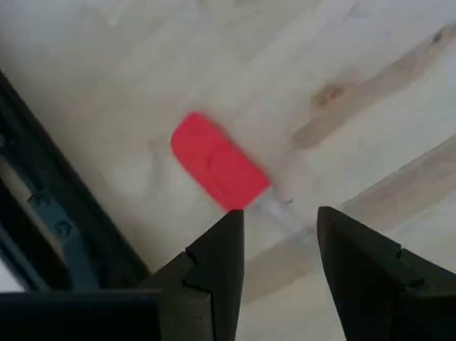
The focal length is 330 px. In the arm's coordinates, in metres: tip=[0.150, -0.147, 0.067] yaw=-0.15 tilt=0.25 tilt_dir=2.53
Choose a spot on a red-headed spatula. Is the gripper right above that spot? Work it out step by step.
Red-headed spatula: at (219, 165)
Where the gripper would land: (300, 158)
Gap right in the picture ~ -0.050 m
Gap up in the picture ~ -0.008 m
Picture right, in the arm's axes = (cos(yaw), sin(yaw)) = (cos(-0.15), sin(-0.15)) = (0.989, -0.149)
Picture up, in the arm's axes = (-sin(yaw), cos(yaw)) = (0.149, 0.989)
Move = gap right * picture right + gap up * picture up = -0.050 * (0.989, -0.149) + (-0.008) * (0.149, 0.989) = (-0.051, 0.000) m
Target = tip + move = (0.150, -0.147) + (-0.051, 0.000) = (0.099, -0.147) m
Distance to move = sqrt((-0.051)**2 + 0.000**2) = 0.051 m
Lined up (within 0.02 m)? 0.051 >= 0.02, so no
